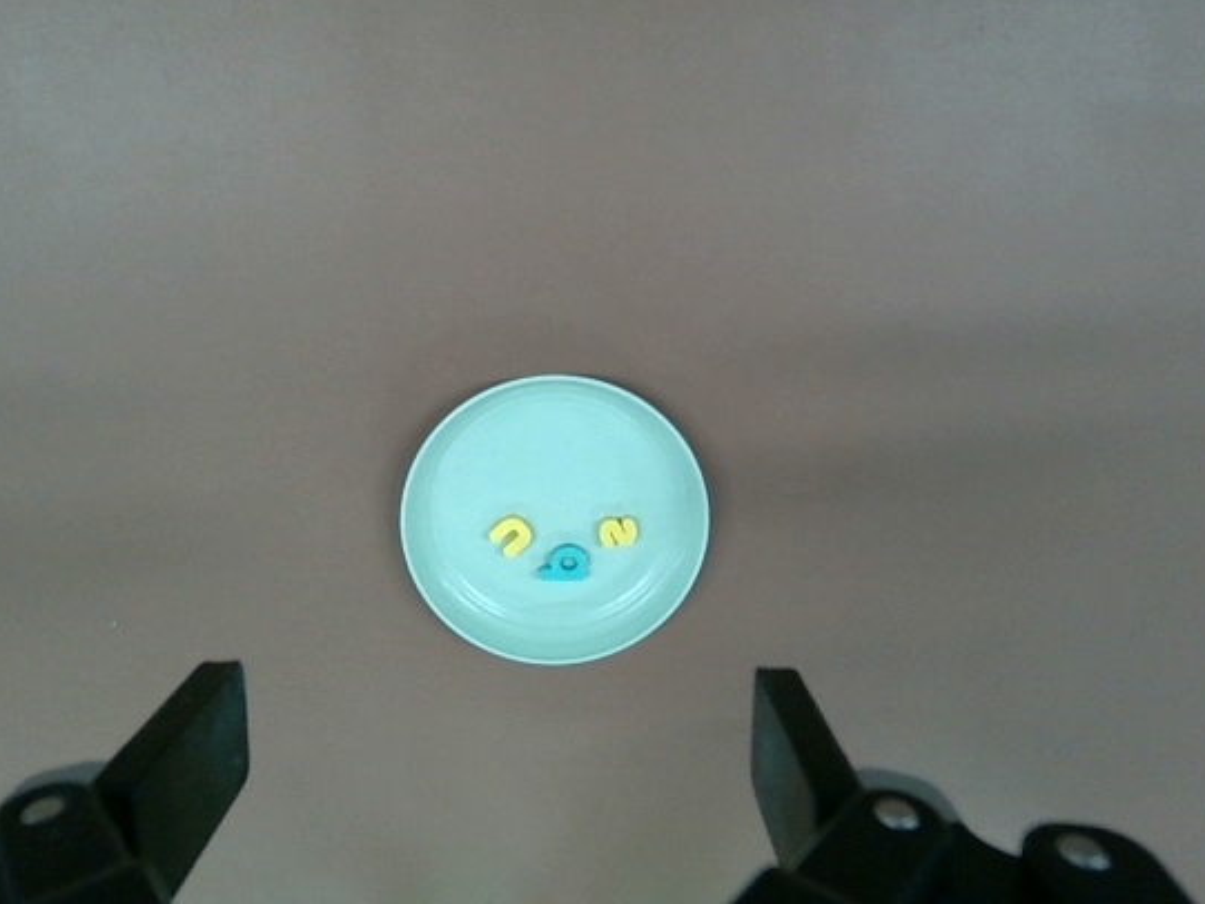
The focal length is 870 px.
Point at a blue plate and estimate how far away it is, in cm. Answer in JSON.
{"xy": [555, 493], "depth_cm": 57.3}
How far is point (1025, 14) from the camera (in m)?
0.516
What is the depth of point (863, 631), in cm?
60.3
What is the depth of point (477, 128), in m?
0.525
